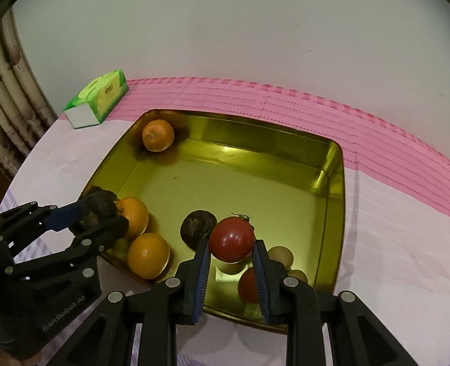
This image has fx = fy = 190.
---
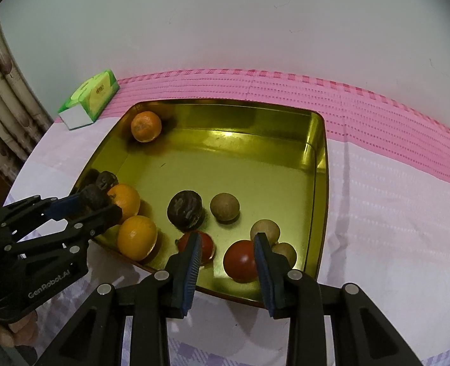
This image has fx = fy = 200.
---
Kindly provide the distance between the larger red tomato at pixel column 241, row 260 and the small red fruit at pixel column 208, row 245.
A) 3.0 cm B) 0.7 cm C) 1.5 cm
A) 3.0 cm
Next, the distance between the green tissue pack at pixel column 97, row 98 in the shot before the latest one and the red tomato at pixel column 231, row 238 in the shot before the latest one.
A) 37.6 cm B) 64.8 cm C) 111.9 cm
A) 37.6 cm
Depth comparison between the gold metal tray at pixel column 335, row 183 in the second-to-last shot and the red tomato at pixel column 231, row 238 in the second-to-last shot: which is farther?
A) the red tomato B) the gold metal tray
B) the gold metal tray
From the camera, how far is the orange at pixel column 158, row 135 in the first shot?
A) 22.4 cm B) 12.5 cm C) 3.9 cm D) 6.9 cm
A) 22.4 cm
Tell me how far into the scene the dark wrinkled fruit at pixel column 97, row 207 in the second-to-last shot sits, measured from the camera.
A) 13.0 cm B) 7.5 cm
A) 13.0 cm
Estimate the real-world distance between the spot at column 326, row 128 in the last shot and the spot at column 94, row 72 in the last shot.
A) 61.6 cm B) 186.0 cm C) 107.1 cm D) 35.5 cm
A) 61.6 cm
